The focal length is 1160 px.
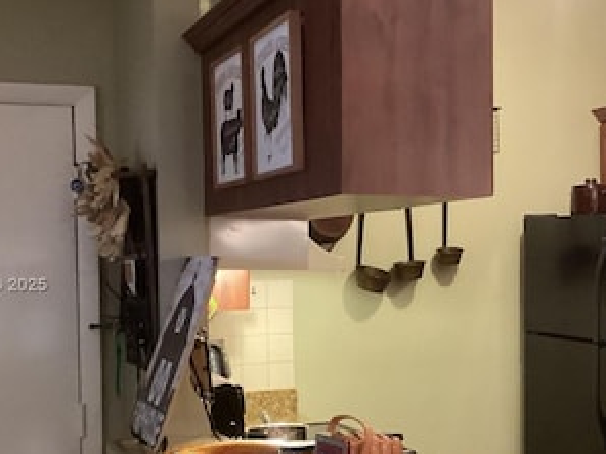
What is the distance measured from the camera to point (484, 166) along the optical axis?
6.80 ft

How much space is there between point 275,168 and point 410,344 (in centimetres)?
221

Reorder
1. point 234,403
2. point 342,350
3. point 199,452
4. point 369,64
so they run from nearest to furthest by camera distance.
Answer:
1. point 369,64
2. point 199,452
3. point 234,403
4. point 342,350

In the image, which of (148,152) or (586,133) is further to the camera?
(586,133)

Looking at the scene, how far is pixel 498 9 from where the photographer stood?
4.61 m

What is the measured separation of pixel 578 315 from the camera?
4.12 meters

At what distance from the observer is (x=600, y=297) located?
4.00m

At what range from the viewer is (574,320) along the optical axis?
4.15 meters

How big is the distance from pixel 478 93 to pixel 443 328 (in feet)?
8.23

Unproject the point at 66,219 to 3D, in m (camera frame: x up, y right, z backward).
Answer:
(0.02, -0.73, -3.71)

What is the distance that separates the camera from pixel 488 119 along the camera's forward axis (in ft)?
6.85

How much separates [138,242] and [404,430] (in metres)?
1.64

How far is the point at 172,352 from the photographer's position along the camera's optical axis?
9.09 feet

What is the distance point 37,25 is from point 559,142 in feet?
6.87

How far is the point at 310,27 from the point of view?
216 cm

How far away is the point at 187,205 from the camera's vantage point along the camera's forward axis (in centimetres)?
313

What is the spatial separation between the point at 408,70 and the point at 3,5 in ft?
6.55

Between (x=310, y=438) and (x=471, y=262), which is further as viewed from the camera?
(x=471, y=262)

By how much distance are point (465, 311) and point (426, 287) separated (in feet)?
0.63

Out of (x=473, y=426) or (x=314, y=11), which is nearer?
(x=314, y=11)

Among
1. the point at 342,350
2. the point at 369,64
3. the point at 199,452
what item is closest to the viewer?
the point at 369,64

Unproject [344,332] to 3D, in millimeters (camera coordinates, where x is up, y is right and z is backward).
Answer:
(-399, 159, -4380)

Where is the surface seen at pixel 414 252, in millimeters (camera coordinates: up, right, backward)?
(-99, 431, -4458)
